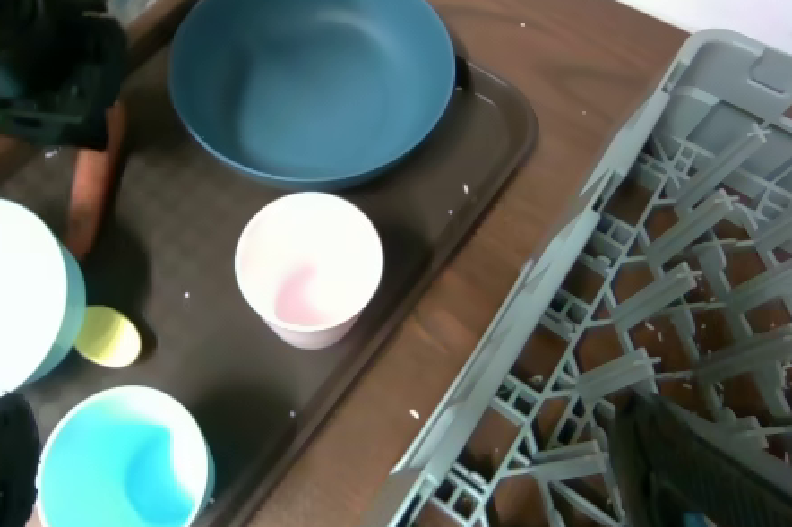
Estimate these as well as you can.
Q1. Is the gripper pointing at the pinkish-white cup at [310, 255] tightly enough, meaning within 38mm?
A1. Nope.

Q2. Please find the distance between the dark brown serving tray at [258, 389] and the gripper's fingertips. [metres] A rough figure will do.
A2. The gap is 0.27m.

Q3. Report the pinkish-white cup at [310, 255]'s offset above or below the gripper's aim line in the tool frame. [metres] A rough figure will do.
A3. Go 0.09m down.

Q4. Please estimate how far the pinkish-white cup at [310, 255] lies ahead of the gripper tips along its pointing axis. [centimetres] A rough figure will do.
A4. 24cm or so.

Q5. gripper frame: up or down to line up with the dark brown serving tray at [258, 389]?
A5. Move the gripper down.

